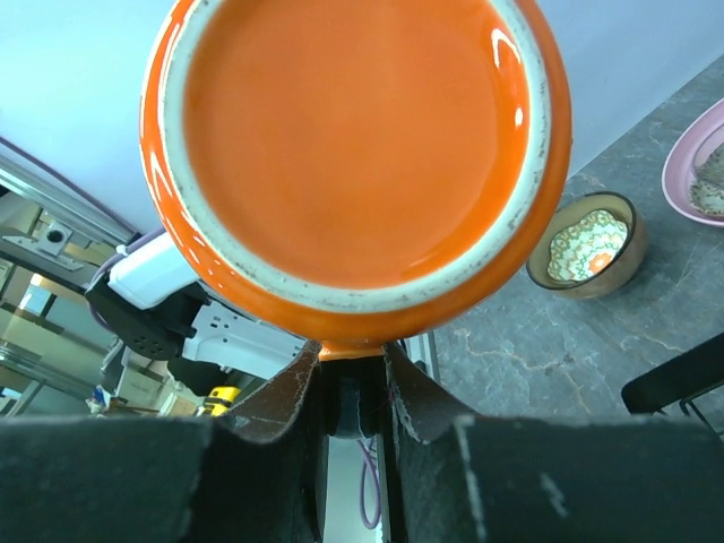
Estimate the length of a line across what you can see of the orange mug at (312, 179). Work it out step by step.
Physical size ≈ 8.1 cm
Opposite edges: (147, 179), (565, 179)
Apparent size = 565 - 147 = 418 px
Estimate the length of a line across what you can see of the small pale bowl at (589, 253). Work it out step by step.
Physical size ≈ 12.6 cm
Opposite edges: (563, 295), (623, 197)
Apparent size = sqrt((623 - 563)^2 + (295 - 197)^2) = 115 px
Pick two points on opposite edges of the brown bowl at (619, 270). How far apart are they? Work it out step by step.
Physical size ≈ 12.5 cm
Opposite edges: (564, 295), (623, 196)
Apparent size = sqrt((623 - 564)^2 + (295 - 196)^2) = 115 px
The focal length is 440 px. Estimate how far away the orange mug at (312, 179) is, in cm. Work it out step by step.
Depth = focal length * physical size / apparent size = 440 * 8.1 / 418 = 8.5 cm
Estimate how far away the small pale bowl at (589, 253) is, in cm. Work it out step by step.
Depth = focal length * physical size / apparent size = 440 * 12.6 / 115 = 48.2 cm
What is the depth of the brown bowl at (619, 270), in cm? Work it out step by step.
Depth = focal length * physical size / apparent size = 440 * 12.5 / 115 = 47.8 cm
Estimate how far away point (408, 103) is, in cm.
8.8
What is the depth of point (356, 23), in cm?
8.9
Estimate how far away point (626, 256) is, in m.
0.439
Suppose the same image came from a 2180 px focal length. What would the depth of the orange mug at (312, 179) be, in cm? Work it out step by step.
Depth = focal length * physical size / apparent size = 2180 * 8.1 / 418 = 42.2 cm
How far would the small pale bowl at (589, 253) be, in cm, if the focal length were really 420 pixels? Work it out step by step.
Depth = focal length * physical size / apparent size = 420 * 12.6 / 115 = 46.0 cm
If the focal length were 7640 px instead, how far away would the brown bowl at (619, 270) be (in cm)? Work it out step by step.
Depth = focal length * physical size / apparent size = 7640 * 12.5 / 115 = 830.4 cm
